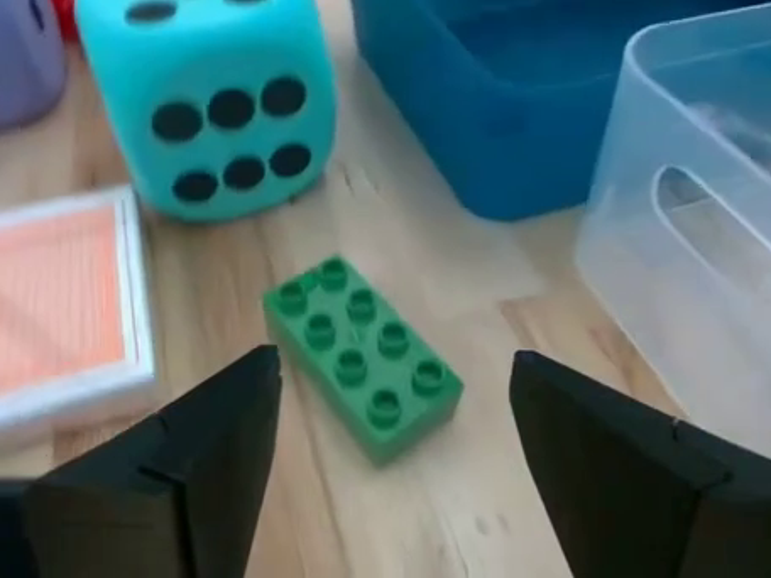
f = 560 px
Which way should the end effector shift to line up with the die at (203, 43), left or right?
A: left
B: right
=> A
With 8 cm more along my pointing direction, would I still be short of the green brick at (388, 382)?
A: No
B: Yes
=> A
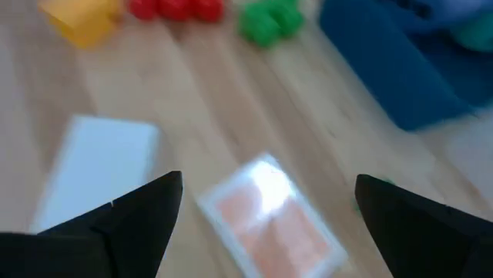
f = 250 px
Which way should the end effector shift to line up with the orange-backed card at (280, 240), left or right?
A: left
B: right
=> B
With 8 cm more along my pointing direction, would I still be short of the orange-backed card?
A: Yes
B: No
=> B
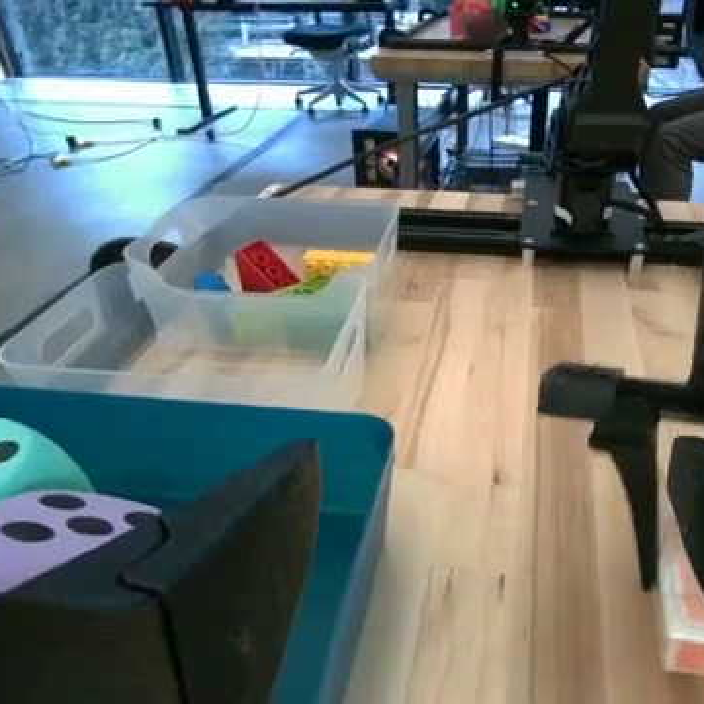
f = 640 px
Which way should the end effector shift to line up with the box at (268, 351), left or right?
A: right
B: left
=> B
With 70 cm more along my pointing direction, would I still be short of the box at (268, 351)?
A: No
B: Yes
=> A
